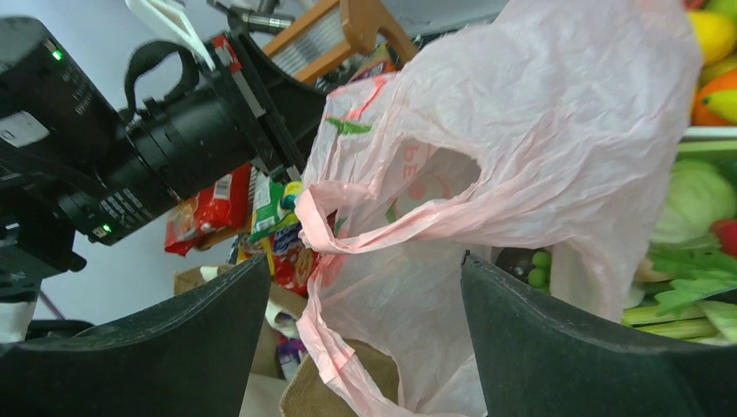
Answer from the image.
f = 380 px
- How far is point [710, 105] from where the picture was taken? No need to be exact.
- About 334 millimeters.
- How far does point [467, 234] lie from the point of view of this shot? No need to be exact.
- About 188 millimeters.
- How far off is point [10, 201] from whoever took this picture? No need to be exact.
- About 192 millimeters.
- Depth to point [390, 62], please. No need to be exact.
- About 470 millimeters.
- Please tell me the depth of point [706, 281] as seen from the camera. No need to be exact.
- About 279 millimeters.
